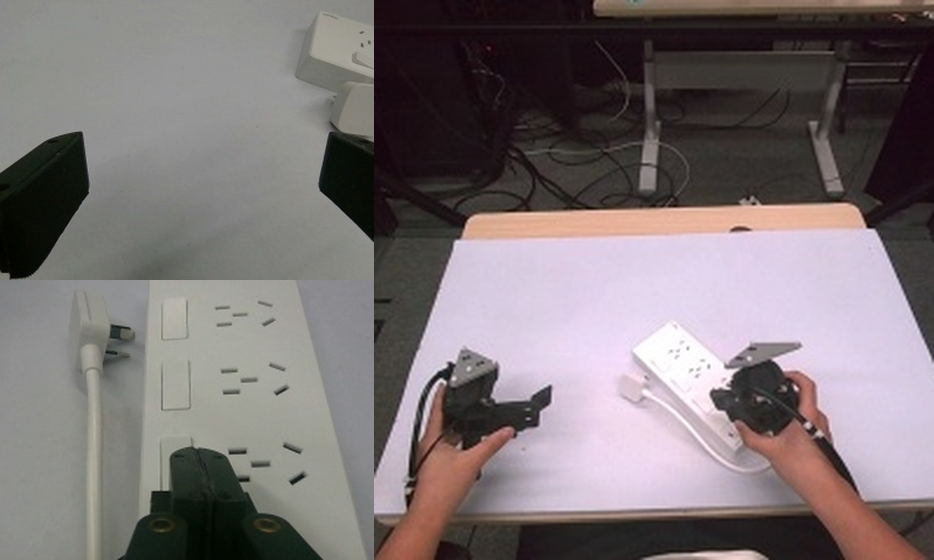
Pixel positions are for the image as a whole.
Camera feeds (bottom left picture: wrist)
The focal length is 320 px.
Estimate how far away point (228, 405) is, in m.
0.148
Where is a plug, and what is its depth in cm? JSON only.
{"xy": [89, 324], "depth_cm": 16.4}
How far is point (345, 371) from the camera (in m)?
0.178
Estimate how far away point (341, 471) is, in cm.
13.0
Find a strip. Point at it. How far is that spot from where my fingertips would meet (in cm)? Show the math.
Where the fingertips would meet: at (193, 474), depth ≈ 11.2 cm
Strip: at (254, 405), depth ≈ 14.7 cm
Ahead = object depth - fingertip depth = 14.7 - 11.2 = 3.5 cm
Right of the fingertips ≈ 3.1 cm
Down from the fingertips ≈ -3.0 cm
Straight-line distance = √(ahead² + right² + down²) = √(3.5² + 3.1² + (-3.0)²) = 5.6 cm
